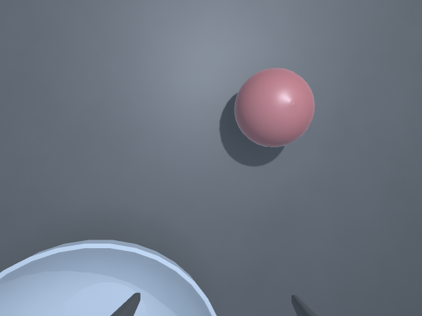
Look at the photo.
What is the Euclidean distance between point <28, 189> and point <119, 215>? Report lengths in inches. Roughly is fine.
3
Please report the distance between the lens and the ball located at <274, 107>. Report lengths in inches. Roughly is fine.
8
In this photo, does point <119, 215> lie less than 5 inches from the point the shot was taken from?
No.
Find the depth of point <28, 189>. Report lengths in inches. Roughly is fine.
9
Give the 3D distance separating the ball located at <274, 107> and point <52, 124>. Report lengths in inches. Roughly is fine.
7
Depth reading at point <190, 194>? Report lengths in inches. Roughly is fine.
11
What's the z-distance of point <52, 124> from the camera? Report lengths in inches. Roughly is fine.
9
